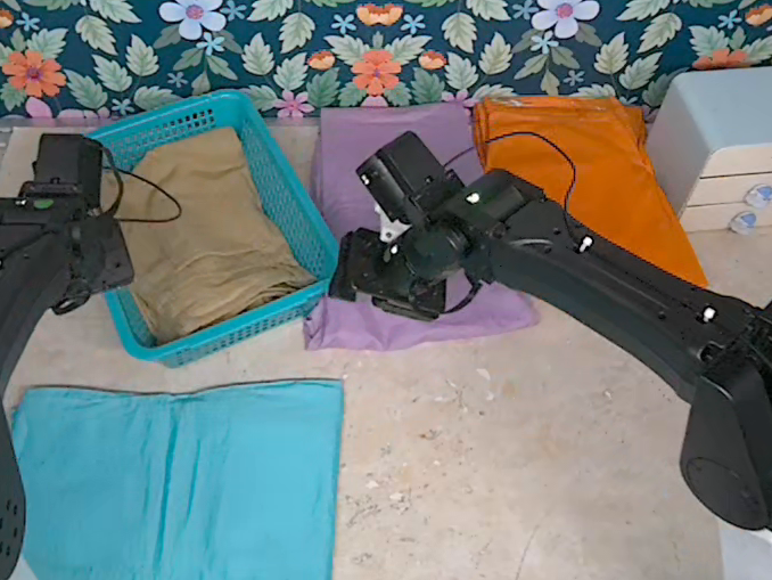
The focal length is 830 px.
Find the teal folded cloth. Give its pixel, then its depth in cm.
(220, 500), 86.2 cm
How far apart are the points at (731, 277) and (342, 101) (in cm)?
57.7
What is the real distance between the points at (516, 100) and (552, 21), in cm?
14.0
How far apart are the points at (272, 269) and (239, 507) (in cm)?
27.3
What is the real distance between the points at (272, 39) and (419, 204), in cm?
54.0
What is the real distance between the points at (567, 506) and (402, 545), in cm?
18.2
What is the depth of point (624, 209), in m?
1.105
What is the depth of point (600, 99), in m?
1.236
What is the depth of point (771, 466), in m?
0.504
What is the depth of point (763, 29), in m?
1.143
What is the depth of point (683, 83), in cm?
107.0
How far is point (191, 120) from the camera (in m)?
1.122
